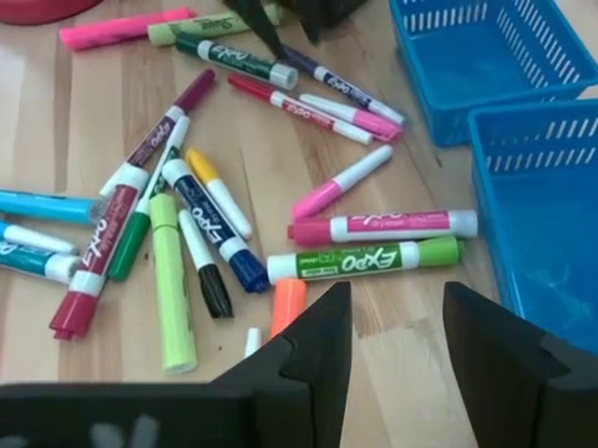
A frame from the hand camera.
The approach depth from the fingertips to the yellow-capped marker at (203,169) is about 19.0 centimeters.
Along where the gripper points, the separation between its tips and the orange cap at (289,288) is 11.7 centimeters.
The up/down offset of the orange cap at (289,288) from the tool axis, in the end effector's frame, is 6.3 centimeters down.
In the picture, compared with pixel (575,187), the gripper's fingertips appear lower.
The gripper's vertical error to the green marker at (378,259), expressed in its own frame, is 4.9 centimeters down.
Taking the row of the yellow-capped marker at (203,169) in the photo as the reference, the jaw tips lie below it.
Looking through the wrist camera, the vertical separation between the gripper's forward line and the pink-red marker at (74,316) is 7.8 centimeters down.
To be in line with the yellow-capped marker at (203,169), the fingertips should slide 12.4 centimeters left.
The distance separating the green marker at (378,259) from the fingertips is 13.8 centimeters.
